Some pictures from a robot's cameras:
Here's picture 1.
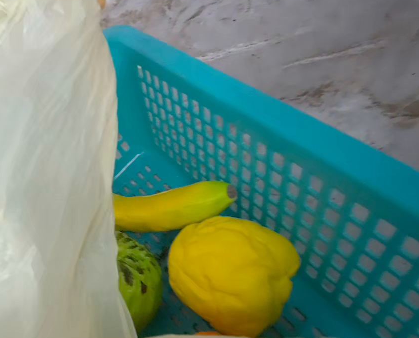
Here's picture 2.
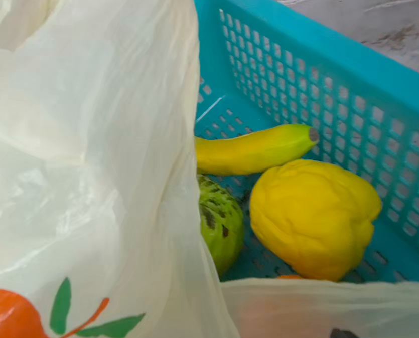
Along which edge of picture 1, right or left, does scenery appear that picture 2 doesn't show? right
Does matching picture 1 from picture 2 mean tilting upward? yes
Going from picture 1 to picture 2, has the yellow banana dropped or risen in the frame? risen
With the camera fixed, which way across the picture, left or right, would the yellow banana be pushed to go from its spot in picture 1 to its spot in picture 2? right
